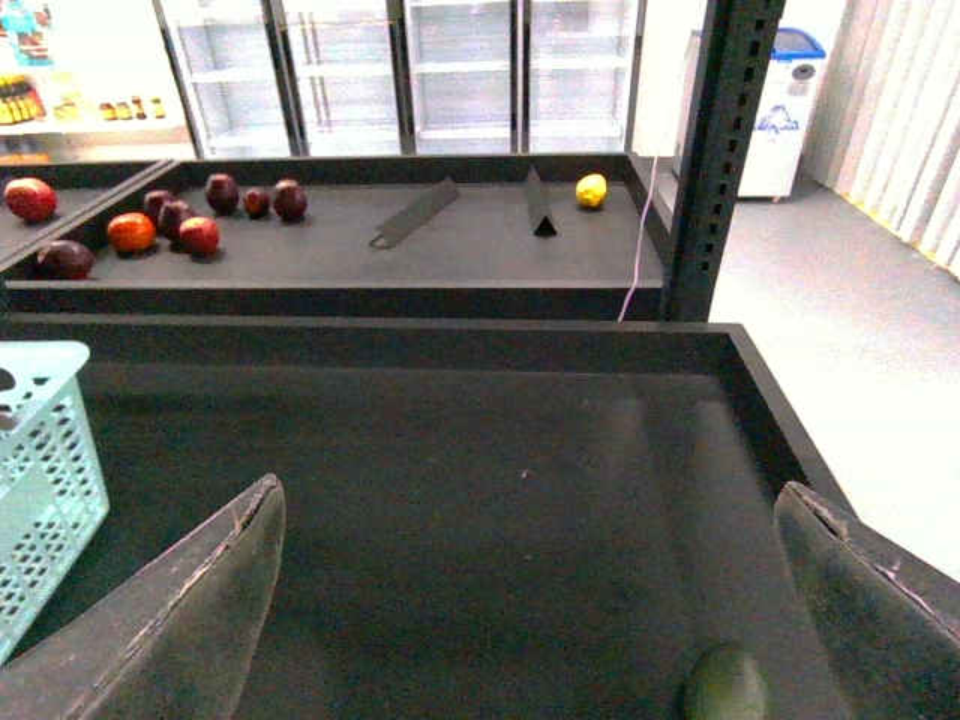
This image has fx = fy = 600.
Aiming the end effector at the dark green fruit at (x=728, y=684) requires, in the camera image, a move down.
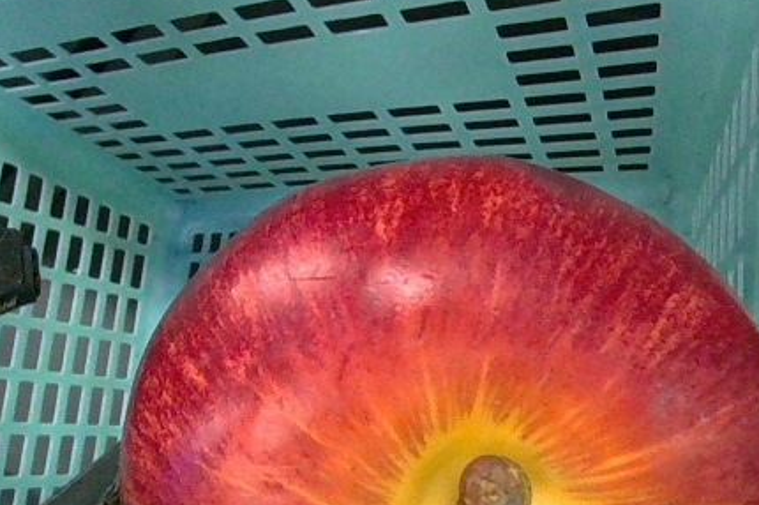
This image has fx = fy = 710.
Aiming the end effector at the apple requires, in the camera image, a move up.
